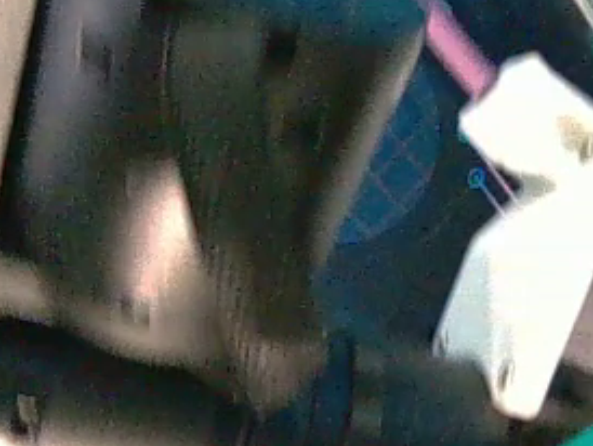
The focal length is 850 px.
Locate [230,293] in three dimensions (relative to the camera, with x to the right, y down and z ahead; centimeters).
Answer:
(-0.9, 1.0, 12.5)

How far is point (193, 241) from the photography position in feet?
0.398

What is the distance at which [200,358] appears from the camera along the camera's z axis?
0.438 ft

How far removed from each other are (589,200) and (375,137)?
0.247 feet

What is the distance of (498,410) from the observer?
171mm

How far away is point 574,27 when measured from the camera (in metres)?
0.803

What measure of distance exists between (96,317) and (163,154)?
3.0 cm

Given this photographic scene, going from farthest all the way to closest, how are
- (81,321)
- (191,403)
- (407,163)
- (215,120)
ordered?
(407,163) → (191,403) → (81,321) → (215,120)

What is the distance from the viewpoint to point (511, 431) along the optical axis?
0.556ft

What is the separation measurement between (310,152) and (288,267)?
1.8 cm

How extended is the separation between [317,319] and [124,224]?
0.035 m

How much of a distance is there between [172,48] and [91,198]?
2.6 cm

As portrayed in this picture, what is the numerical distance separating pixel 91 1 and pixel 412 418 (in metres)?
0.098

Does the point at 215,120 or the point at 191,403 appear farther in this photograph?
the point at 191,403

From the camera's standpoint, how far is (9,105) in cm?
12.4

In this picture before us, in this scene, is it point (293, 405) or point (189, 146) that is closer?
point (189, 146)

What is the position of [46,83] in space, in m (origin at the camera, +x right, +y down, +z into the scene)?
(-0.034, -0.018, 0.121)

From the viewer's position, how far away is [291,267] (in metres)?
0.126

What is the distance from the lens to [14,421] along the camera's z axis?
14.9 centimetres

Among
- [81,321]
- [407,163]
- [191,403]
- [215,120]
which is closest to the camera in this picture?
[215,120]

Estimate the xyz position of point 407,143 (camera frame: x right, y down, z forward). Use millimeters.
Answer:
(98, -68, 749)

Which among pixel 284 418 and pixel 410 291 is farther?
pixel 410 291

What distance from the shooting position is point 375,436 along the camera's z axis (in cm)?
16.2
